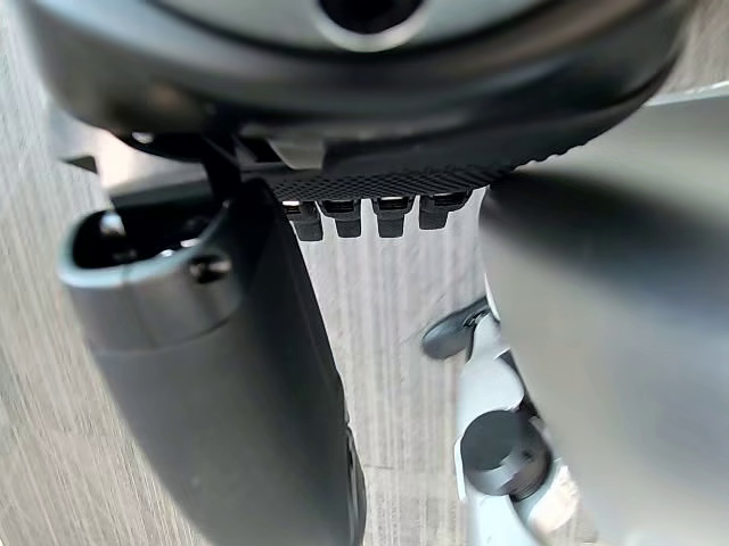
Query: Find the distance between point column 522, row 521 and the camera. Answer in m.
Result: 0.299
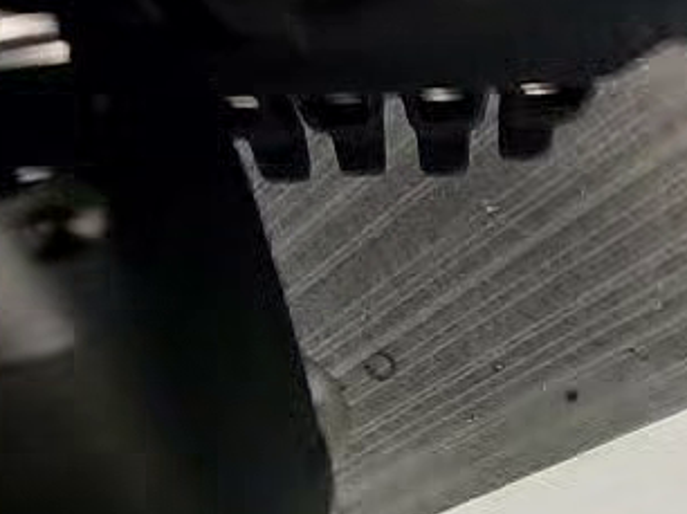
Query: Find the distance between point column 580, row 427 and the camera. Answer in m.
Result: 0.788
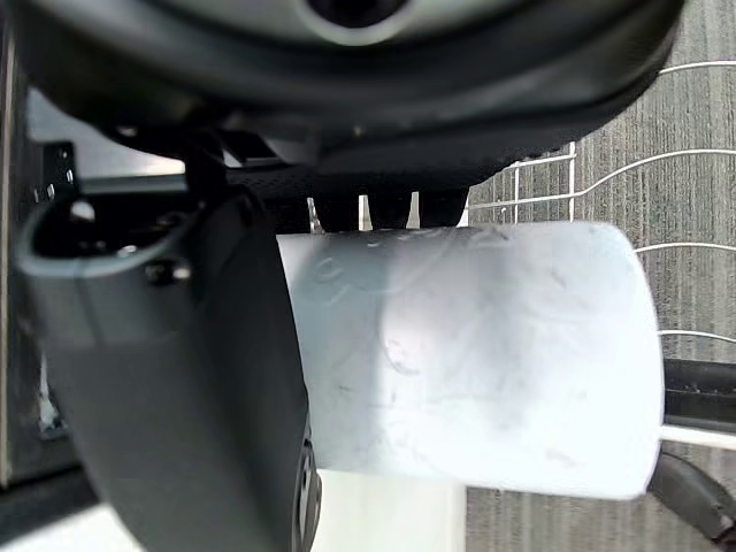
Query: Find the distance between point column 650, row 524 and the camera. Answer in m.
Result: 0.541
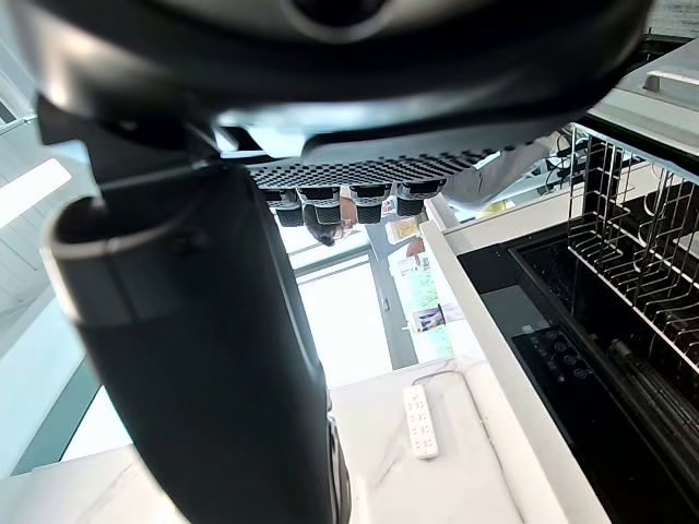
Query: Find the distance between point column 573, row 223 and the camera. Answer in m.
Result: 0.682
